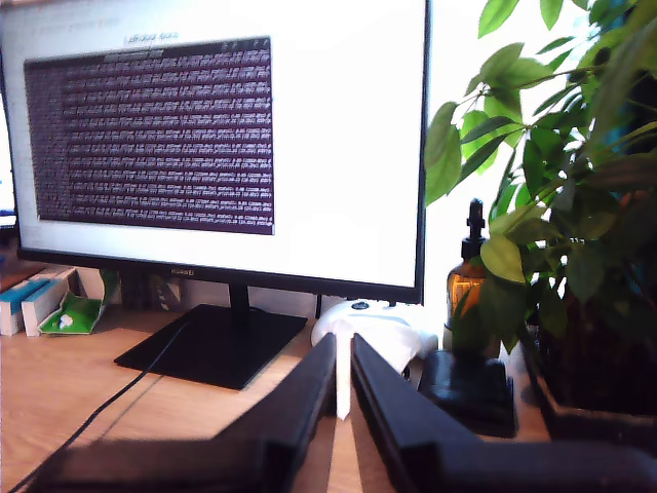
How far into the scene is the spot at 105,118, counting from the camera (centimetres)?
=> 54.6 cm
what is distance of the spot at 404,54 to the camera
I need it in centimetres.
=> 41.3 cm
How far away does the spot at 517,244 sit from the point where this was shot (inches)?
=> 16.5 in
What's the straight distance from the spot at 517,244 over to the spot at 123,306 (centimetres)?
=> 60.3 cm
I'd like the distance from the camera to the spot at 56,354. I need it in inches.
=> 23.8 in
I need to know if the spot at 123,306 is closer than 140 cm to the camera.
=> Yes
